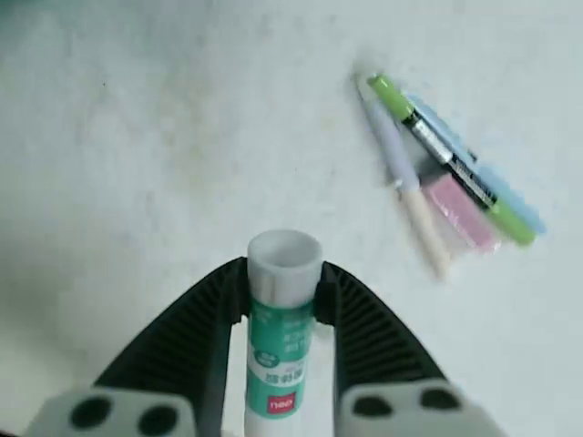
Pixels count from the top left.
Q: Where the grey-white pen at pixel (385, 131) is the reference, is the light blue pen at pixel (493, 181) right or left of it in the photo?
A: right
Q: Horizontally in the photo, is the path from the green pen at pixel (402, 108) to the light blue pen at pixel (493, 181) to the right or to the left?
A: right
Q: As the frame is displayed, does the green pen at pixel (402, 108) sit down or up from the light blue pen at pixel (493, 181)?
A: up
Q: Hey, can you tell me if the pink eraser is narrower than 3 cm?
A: yes
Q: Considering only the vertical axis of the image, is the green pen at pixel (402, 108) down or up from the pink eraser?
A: up
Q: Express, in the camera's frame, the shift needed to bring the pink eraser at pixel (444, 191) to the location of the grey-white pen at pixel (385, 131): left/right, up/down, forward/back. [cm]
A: 3.6 cm left, 3.3 cm up, 1.0 cm back
